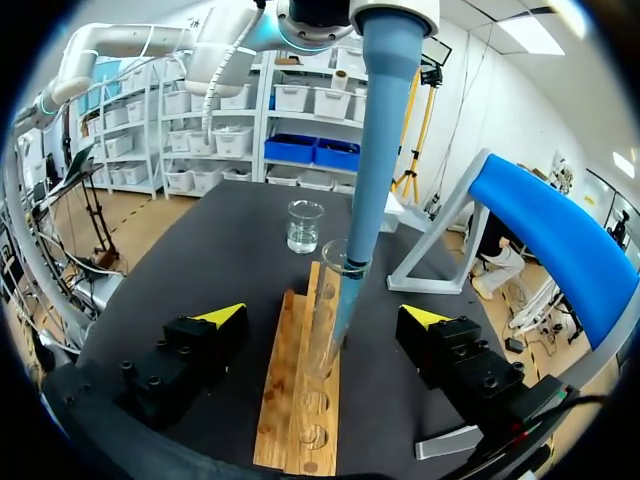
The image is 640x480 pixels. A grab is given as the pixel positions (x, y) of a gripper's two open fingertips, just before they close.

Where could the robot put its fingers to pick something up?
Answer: [[282, 220], [327, 225]]

